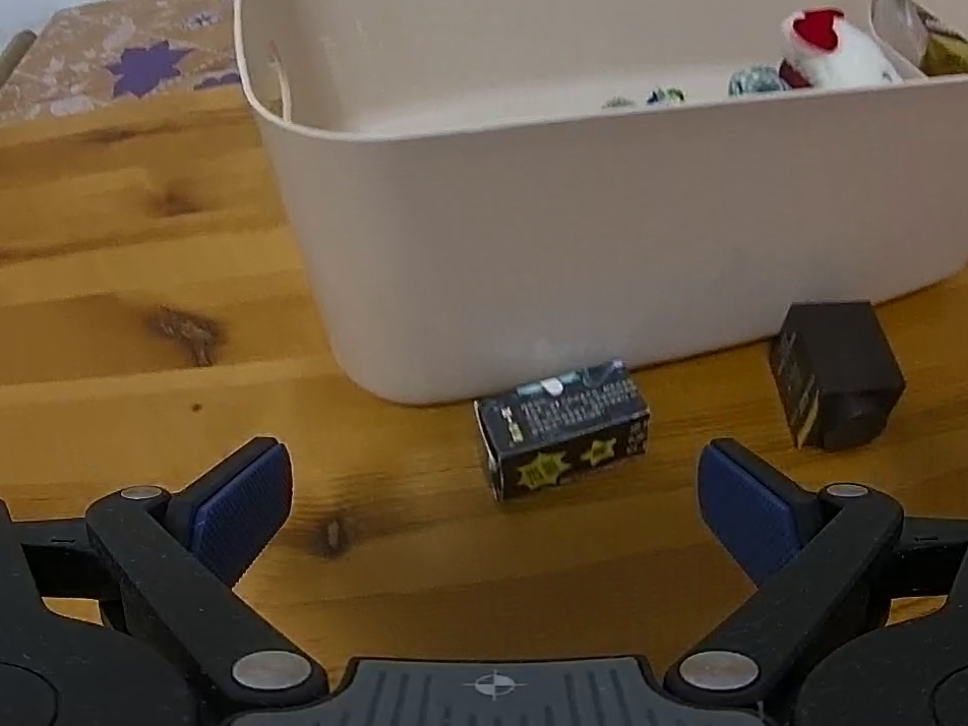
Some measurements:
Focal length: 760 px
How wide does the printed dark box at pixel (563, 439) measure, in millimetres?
around 32 mm

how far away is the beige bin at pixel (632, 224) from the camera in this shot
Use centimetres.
around 20.0 cm

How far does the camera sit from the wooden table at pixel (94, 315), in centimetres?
around 29.1 cm

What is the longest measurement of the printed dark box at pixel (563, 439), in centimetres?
around 5.2 cm

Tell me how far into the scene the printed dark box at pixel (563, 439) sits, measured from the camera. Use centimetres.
around 22.1 cm

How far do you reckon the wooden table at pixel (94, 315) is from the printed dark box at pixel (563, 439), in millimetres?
around 206 mm

